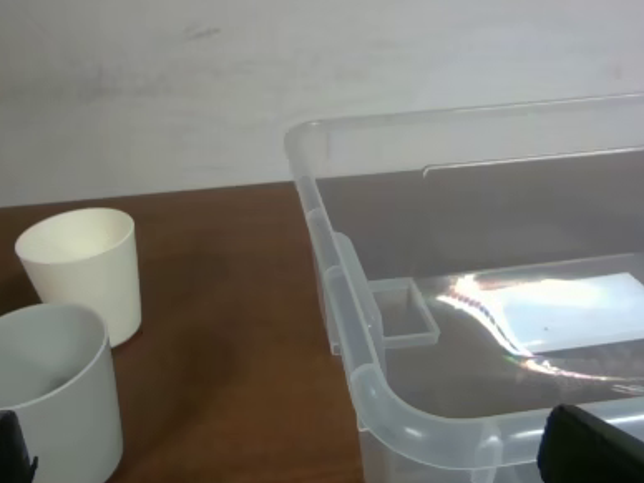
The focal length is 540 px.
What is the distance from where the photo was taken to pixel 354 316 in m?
0.19

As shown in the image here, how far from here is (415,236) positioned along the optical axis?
0.41m

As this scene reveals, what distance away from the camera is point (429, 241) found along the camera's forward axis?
414mm

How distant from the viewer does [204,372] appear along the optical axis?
1.143 feet

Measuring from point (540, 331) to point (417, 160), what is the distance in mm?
143

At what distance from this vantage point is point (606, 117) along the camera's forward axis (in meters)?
0.38

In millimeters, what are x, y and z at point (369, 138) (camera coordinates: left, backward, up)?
(-31, -367, 69)

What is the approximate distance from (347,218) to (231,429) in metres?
0.17

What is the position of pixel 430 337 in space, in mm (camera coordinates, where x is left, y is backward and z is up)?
(-72, -367, -65)

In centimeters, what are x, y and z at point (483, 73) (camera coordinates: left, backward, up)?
(-17.4, -59.3, 18.1)

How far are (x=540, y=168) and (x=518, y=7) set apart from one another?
25.6 centimetres

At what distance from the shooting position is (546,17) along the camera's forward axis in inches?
22.57

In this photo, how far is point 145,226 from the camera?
0.53 m

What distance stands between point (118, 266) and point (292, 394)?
0.14 metres

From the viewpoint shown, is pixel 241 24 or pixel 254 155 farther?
pixel 254 155

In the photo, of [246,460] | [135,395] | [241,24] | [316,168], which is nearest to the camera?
[246,460]

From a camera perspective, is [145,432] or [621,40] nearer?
[145,432]

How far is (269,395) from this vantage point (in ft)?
1.08

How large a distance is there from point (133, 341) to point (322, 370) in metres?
0.14

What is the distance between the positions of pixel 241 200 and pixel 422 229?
239 mm

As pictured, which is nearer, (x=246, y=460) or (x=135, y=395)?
(x=246, y=460)

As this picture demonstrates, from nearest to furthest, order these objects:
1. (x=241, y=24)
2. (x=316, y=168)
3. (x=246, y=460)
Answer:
(x=246, y=460) < (x=316, y=168) < (x=241, y=24)

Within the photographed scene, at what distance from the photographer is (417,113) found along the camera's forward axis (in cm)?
36.7
